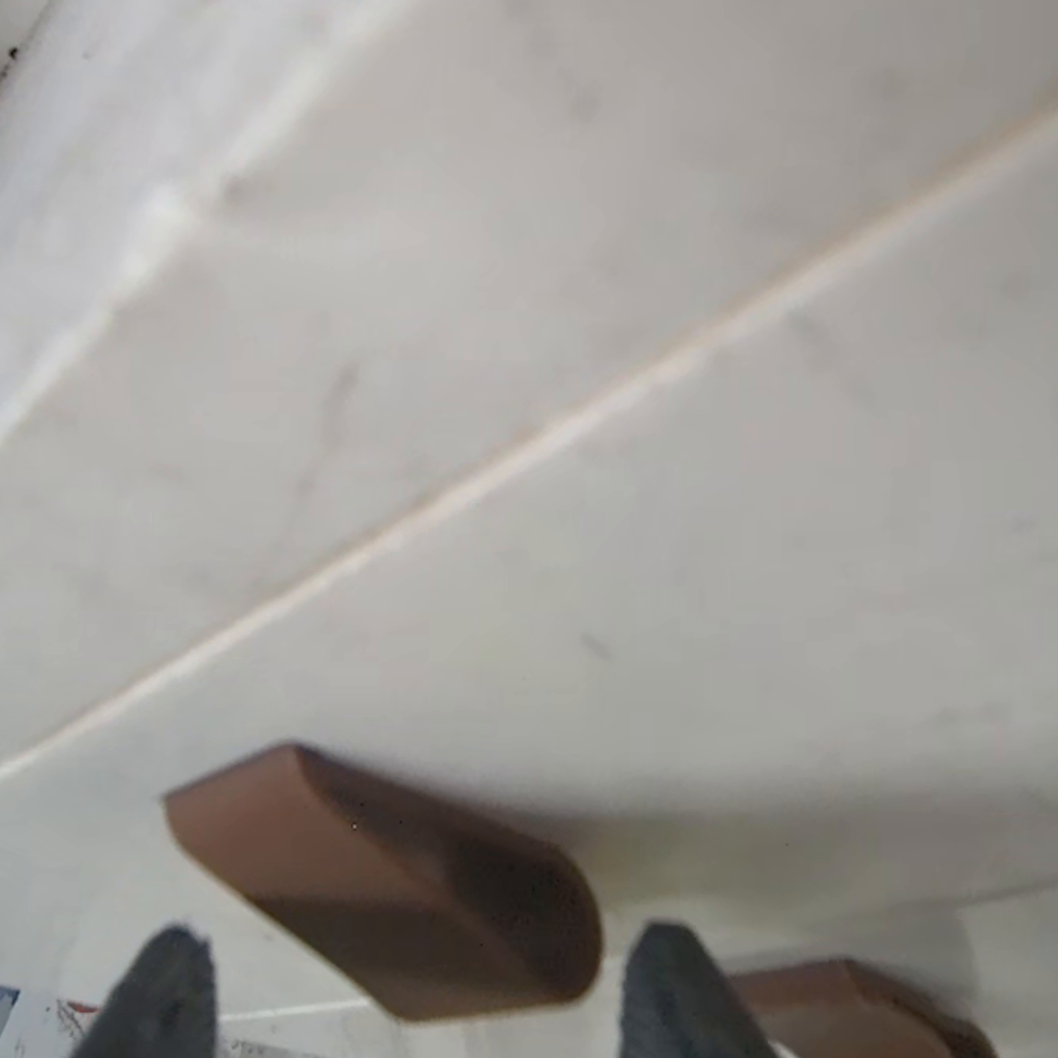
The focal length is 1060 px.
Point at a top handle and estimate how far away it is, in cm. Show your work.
Position in the image: (389, 873)
Endpoints: (173, 791), (592, 985)
Size in the image = sqrt((592 - 173)^2 + (985 - 791)^2) = 462 px
Real size: about 4.0 cm
Depth = focal length * real size / size in the image = 1060 * 4.0 / 462 = 9.2 cm
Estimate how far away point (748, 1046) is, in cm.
7.7
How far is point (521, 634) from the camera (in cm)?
7.2
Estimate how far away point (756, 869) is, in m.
0.100
